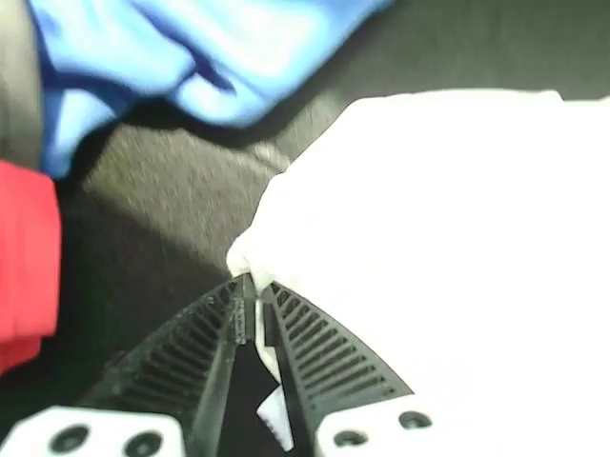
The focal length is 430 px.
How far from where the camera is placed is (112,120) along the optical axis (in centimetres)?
16.9

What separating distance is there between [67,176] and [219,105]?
2.62 inches

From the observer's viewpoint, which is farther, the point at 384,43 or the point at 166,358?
the point at 384,43

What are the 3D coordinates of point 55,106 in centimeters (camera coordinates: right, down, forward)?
(-8.4, -4.1, 15.3)

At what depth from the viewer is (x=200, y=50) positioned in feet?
0.518

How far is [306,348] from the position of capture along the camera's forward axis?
100 millimetres

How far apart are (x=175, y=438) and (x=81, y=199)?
0.128 metres

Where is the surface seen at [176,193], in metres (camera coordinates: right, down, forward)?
(-0.047, -0.011, 0.173)

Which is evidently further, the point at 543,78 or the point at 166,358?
the point at 543,78

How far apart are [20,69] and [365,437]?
134mm

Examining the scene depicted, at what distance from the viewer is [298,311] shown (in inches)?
4.65

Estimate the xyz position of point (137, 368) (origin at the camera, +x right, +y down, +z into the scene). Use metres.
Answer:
(-0.032, 0.030, 0.090)

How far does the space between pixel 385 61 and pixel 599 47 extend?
3.45 inches

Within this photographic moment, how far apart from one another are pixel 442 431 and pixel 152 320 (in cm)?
13.6

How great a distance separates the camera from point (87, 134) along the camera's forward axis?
6.65 inches

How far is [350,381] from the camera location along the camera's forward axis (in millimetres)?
89

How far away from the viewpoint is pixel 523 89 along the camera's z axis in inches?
6.89

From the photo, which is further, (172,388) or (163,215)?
(163,215)

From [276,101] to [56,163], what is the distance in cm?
8.4

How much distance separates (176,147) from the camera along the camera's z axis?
171 mm

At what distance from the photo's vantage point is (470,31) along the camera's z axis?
6.76 inches
